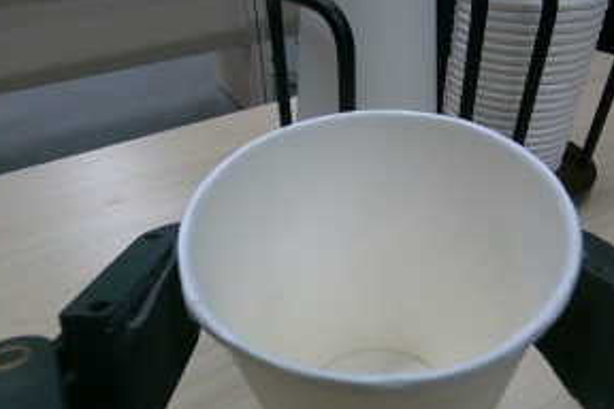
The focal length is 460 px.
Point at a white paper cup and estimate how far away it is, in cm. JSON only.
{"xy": [380, 235], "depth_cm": 11.4}
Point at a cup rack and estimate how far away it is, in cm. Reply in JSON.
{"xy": [576, 173], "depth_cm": 27.7}
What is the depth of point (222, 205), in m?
0.086
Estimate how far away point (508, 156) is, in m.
0.084
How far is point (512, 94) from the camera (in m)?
0.239
